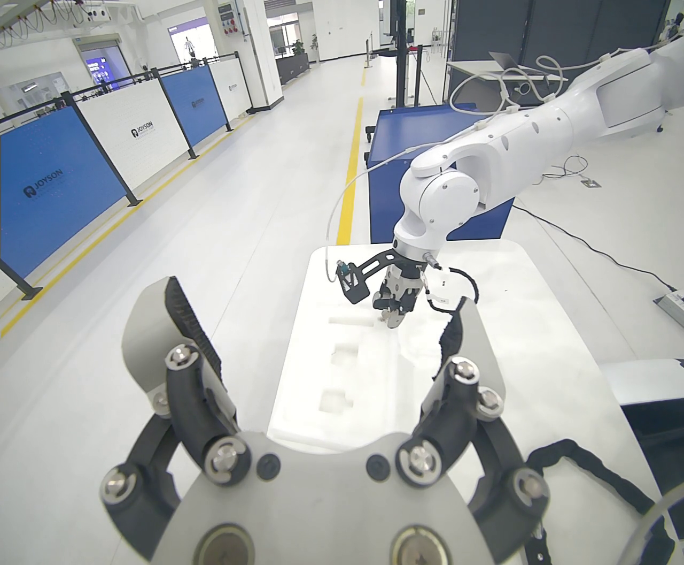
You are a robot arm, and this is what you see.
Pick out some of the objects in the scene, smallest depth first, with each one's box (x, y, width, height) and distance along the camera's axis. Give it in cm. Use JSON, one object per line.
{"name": "white desk", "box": [268, 240, 391, 325], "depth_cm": 45.9}
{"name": "blue partition panel", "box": [367, 105, 145, 138], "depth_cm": 89.1}
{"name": "laptop", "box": [489, 51, 58, 24], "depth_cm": 186.3}
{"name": "white desk", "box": [447, 60, 121, 22], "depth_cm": 220.1}
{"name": "dark gray partition", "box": [449, 0, 80, 60], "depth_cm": 276.7}
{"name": "white partition panel", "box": [78, 80, 110, 109], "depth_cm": 286.1}
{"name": "blue partition panel", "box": [161, 66, 65, 80], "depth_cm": 372.8}
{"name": "white partition panel", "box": [209, 58, 43, 62], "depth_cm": 456.9}
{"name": "dark gray partition", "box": [275, 53, 34, 32], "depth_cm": 612.1}

